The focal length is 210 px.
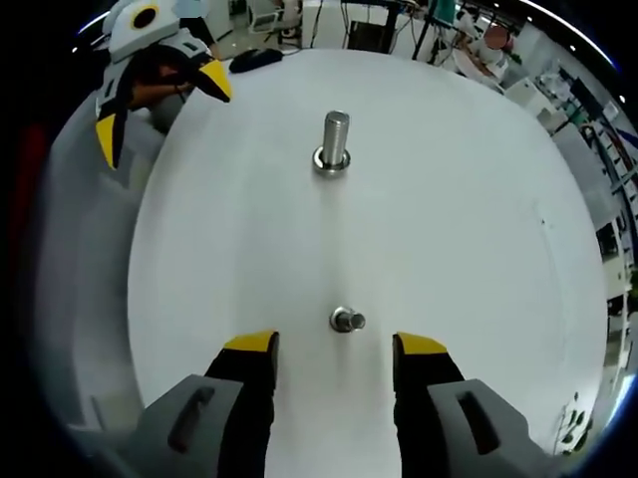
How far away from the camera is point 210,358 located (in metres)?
0.137

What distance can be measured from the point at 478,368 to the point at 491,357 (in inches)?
0.85

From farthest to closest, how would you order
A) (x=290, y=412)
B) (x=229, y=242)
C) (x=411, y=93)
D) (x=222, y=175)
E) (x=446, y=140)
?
1. (x=411, y=93)
2. (x=446, y=140)
3. (x=222, y=175)
4. (x=229, y=242)
5. (x=290, y=412)

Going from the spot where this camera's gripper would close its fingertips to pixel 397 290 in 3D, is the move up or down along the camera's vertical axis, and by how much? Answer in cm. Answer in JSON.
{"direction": "up", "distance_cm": 2.3}

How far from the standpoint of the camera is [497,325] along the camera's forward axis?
0.515ft

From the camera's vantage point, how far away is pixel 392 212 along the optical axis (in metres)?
0.191

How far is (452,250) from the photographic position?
0.182 metres

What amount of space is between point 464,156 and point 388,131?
11.5cm

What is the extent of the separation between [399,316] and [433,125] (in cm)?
26.6

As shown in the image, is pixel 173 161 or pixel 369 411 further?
pixel 173 161

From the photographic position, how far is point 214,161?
20.2cm

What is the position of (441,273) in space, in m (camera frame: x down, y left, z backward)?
(0.028, -0.105, -0.173)

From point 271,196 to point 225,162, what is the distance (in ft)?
0.248

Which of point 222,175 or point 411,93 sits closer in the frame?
point 222,175

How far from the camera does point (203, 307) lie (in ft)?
0.496

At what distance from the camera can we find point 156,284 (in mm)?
153

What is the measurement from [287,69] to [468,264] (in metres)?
0.416

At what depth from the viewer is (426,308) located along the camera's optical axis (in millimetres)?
162

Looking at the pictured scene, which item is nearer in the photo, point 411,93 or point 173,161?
point 173,161

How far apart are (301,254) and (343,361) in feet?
0.305

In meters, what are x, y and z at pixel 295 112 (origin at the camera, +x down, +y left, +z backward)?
(-0.170, 0.040, -0.235)

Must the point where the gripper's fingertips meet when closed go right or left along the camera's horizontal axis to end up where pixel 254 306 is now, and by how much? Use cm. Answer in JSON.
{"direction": "left", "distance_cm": 6.1}

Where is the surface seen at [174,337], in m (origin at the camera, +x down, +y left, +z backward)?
(0.083, 0.135, -0.139)

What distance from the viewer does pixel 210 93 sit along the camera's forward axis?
130mm

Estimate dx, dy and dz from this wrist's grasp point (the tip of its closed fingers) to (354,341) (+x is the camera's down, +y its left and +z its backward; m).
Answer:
(0.014, -0.018, -0.025)

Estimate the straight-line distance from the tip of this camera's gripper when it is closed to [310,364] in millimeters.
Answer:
39

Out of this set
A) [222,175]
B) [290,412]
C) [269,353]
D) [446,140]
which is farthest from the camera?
[446,140]
